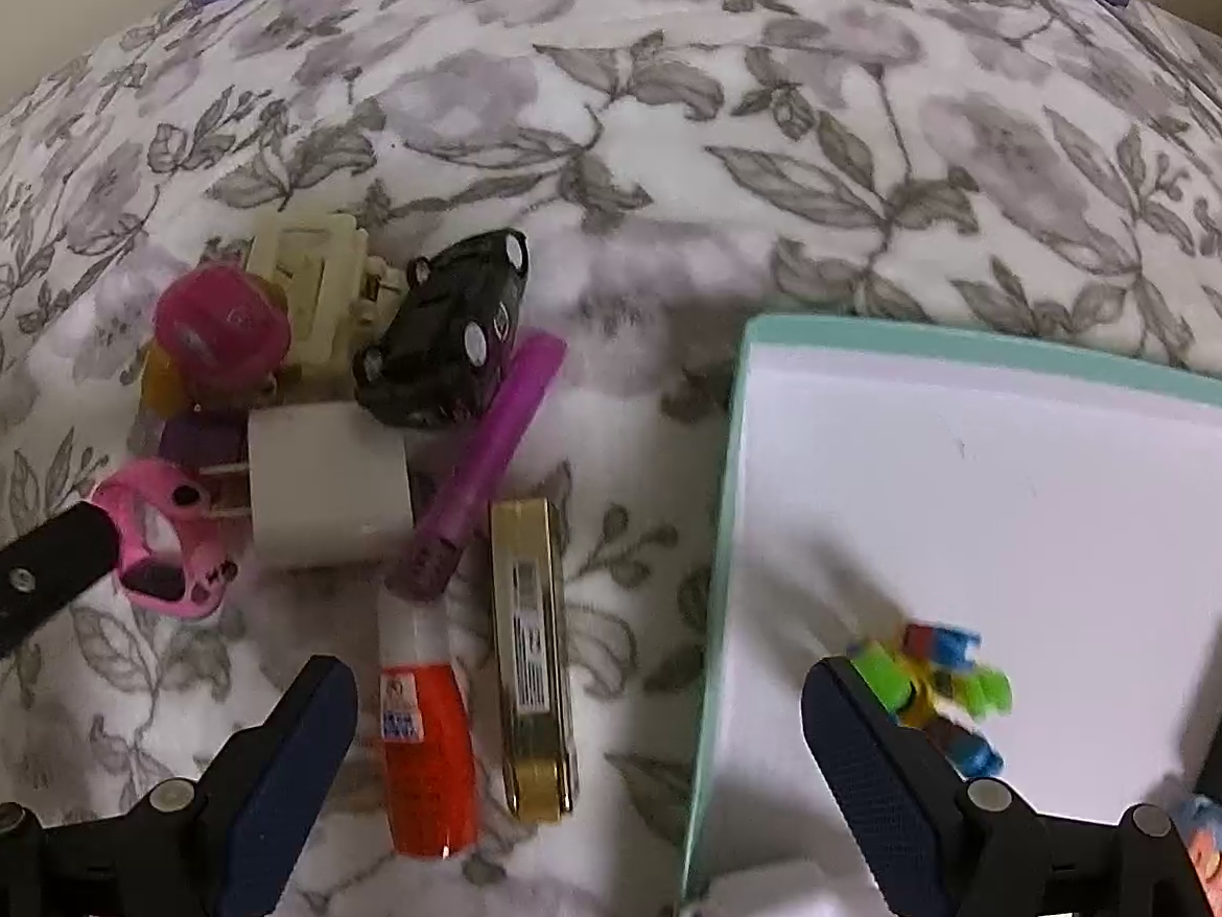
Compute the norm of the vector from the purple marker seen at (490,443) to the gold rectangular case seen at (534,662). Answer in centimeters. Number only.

5.5

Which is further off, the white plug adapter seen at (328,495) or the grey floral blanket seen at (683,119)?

grey floral blanket

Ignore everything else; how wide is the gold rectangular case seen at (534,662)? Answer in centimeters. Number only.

1.7

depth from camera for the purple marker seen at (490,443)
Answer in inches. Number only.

6.2

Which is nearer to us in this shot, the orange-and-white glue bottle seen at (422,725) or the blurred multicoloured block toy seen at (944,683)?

blurred multicoloured block toy

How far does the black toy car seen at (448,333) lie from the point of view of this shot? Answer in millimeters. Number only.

149

